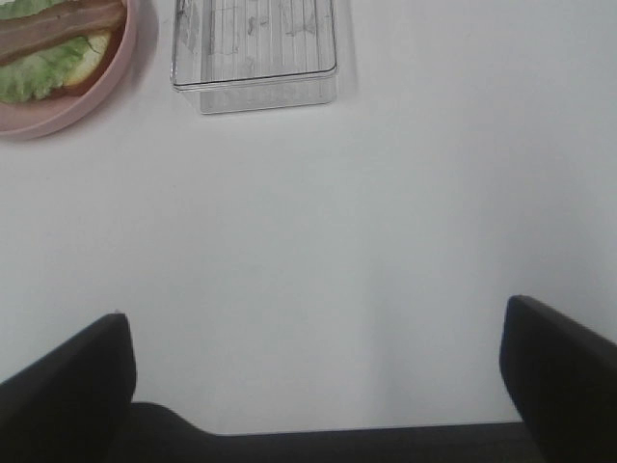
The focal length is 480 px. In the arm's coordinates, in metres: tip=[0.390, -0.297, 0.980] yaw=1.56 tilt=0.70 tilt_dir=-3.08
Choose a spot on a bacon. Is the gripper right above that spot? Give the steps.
Bacon: pixel (29, 34)
Going straight down, the gripper lands at: (318, 365)
Offset right in the image ≈ -0.254 m
Offset up in the image ≈ 0.280 m
Image right, in the arm's axes = (cos(yaw), sin(yaw)) = (cos(1.56), sin(1.56)) = (0.011, 1.000)
Image up, in the arm's axes = (-sin(yaw), cos(yaw)) = (-1.000, 0.011)
Move = offset right * image right + offset up * image up = -0.254 * (0.011, 1.000) + 0.280 * (-1.000, 0.011) = (-0.283, -0.251) m
Goal = tip + move = (0.390, -0.297) + (-0.283, -0.251) = (0.107, -0.548) m
Distance to move = sqrt((-0.283)^2 + (-0.251)^2) = 0.378 m
Lined up (within 0.02 m)? 0.378 >= 0.02, so no
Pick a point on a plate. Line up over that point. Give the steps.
Plate: pixel (24, 121)
Going straight down, the gripper lands at: (318, 365)
Offset right in the image ≈ -0.256 m
Offset up in the image ≈ 0.205 m
Image right, in the arm's axes = (cos(yaw), sin(yaw)) = (cos(1.56), sin(1.56)) = (0.011, 1.000)
Image up, in the arm's axes = (-sin(yaw), cos(yaw)) = (-1.000, 0.011)
Move = offset right * image right + offset up * image up = -0.256 * (0.011, 1.000) + 0.205 * (-1.000, 0.011) = (-0.208, -0.254) m
Goal = tip + move = (0.390, -0.297) + (-0.208, -0.254) = (0.182, -0.551) m
Distance to move = sqrt((-0.208)^2 + (-0.254)^2) = 0.328 m
Lined up before moving (within 0.02 m)? 0.328 >= 0.02, so no
